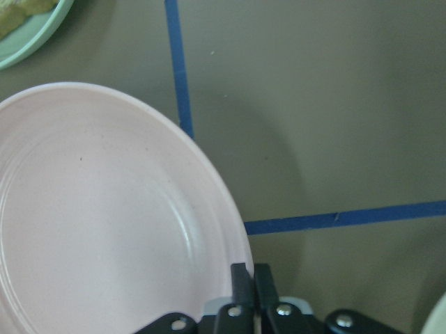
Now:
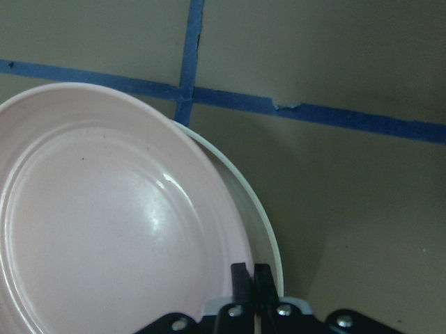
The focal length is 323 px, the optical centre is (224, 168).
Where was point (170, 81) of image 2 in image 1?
out of view
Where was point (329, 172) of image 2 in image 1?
out of view
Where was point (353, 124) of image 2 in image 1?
out of view
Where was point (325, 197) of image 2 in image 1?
out of view
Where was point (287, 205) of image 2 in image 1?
out of view
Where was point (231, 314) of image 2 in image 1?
on the gripper
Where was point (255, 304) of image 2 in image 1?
on the gripper
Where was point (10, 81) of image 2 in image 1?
[373, 227]
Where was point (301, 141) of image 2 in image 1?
out of view
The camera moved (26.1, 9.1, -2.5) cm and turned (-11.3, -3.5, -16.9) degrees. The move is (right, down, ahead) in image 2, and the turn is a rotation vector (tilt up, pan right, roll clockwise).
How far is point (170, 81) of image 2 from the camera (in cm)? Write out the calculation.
In image 1: out of view, so can't triangulate
Depth by eye ≈ 20.4 cm
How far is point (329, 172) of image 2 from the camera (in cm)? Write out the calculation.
In image 1: out of view, so can't triangulate
Depth by eye ≈ 18.5 cm
